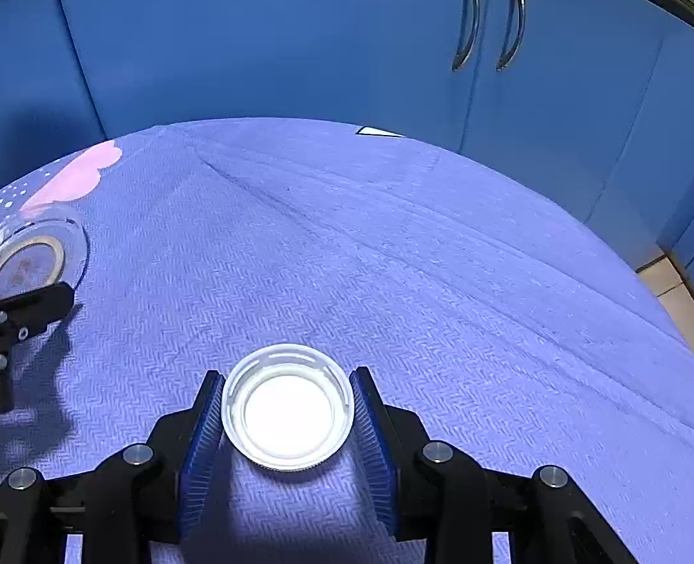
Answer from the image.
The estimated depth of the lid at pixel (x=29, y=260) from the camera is 6.6 in.
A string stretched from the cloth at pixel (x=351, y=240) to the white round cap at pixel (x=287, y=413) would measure 3.9 in.
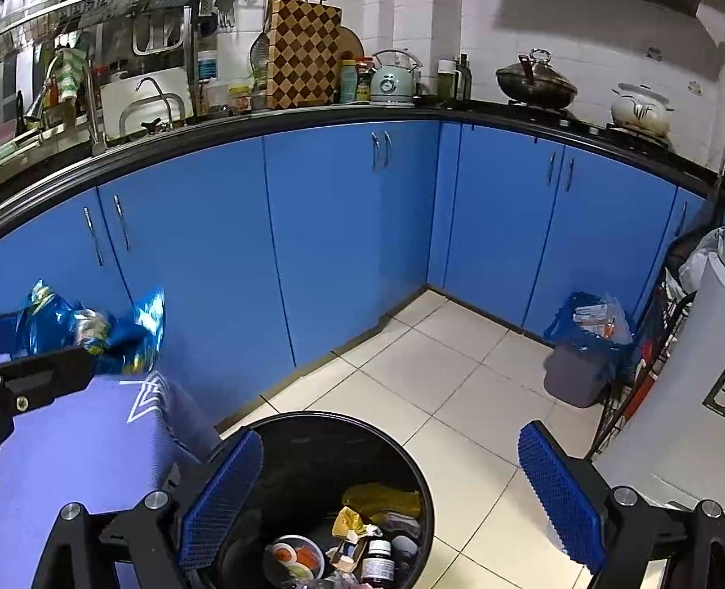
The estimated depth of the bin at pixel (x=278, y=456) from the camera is 13.4 in.
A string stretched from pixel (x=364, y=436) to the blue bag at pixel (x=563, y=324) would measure 33.3 in.
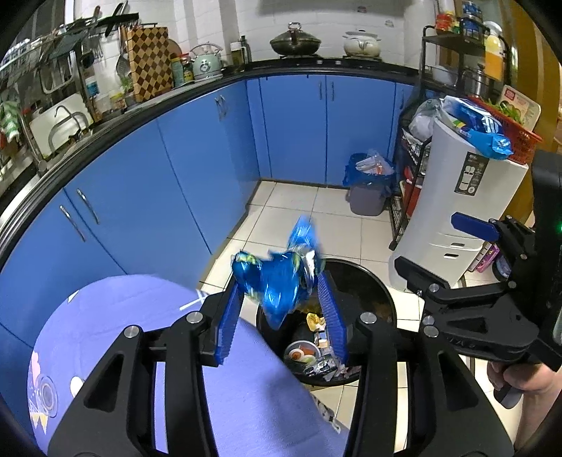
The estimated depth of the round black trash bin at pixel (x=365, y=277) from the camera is 13.8 in.
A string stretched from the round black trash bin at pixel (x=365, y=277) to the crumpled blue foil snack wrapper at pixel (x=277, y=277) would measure 11.6 in.
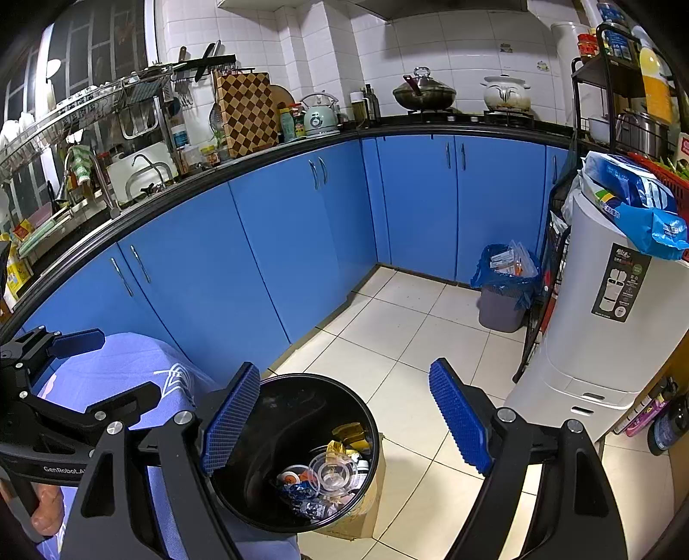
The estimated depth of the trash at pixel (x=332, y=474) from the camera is 15.5 in.
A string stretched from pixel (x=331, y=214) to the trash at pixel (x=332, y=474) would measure 36.7 in.
